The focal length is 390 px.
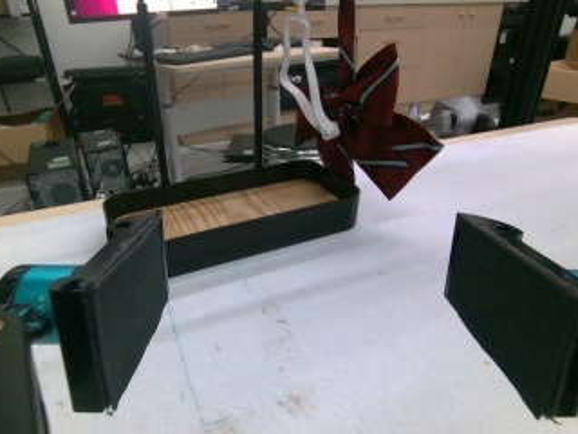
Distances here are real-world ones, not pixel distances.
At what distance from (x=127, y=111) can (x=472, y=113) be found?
2.271 meters

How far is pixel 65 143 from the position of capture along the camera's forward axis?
155.0 centimetres

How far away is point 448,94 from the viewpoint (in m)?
3.302

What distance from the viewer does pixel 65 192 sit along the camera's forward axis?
1.343m

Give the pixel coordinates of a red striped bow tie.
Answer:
[369, 127]

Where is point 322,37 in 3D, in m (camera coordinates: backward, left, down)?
(-2.716, -0.227, -1.241)

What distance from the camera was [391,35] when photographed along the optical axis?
2.893 m

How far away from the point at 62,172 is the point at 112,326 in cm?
146.1

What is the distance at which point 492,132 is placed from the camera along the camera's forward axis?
2.005 ft

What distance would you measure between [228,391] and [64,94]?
282.4 cm

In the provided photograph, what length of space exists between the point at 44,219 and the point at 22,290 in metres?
0.361

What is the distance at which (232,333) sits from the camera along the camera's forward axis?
9.43 inches

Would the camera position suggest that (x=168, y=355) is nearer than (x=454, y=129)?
Yes

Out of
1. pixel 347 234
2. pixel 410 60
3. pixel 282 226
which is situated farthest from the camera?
pixel 410 60

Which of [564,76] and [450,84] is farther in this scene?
[450,84]

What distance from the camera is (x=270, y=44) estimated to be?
1.819 metres

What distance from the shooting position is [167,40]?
2.361 metres

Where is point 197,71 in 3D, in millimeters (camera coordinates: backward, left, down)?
(-1330, 315, -499)
